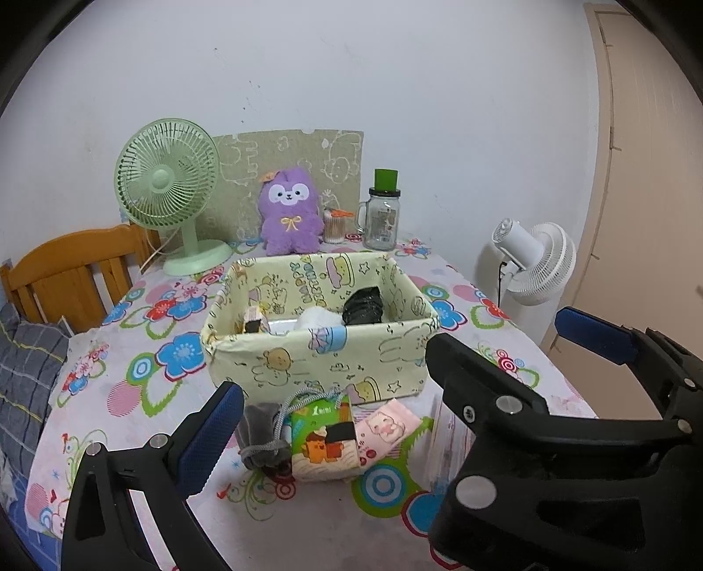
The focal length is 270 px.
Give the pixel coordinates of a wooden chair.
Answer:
[75,272]

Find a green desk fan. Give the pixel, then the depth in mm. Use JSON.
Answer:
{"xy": [169, 193], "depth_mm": 369}

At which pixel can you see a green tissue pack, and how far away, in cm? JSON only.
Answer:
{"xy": [325, 439], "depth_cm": 19.4}

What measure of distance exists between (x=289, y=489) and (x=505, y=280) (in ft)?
2.666

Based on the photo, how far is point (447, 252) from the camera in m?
0.841

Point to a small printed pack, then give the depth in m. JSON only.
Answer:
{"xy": [255, 318], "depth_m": 0.280}

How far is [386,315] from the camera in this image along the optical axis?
0.328m

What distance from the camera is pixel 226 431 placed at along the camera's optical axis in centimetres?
8.8

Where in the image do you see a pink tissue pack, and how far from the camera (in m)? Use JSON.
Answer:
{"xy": [387, 433], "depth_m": 0.222}

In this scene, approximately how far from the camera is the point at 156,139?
1.007ft

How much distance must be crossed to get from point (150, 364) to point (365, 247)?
1.682ft

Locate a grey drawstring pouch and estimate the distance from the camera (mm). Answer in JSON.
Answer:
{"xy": [259, 435], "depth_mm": 178}

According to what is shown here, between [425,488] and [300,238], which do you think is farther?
[300,238]

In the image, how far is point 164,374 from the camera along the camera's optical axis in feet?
0.878

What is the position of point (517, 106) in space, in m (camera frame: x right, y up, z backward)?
(0.550, 0.674, -0.593)

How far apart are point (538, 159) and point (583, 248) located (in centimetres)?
51.3

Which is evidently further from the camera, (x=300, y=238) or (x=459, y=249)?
(x=459, y=249)

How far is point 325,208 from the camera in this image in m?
0.669

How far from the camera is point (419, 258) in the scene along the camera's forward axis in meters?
0.599

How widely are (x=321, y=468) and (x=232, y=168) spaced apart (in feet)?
2.201

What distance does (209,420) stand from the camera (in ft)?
0.258

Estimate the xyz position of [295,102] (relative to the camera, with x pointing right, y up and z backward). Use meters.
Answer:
(-0.142, 0.499, -0.513)

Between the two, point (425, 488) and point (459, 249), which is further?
point (459, 249)
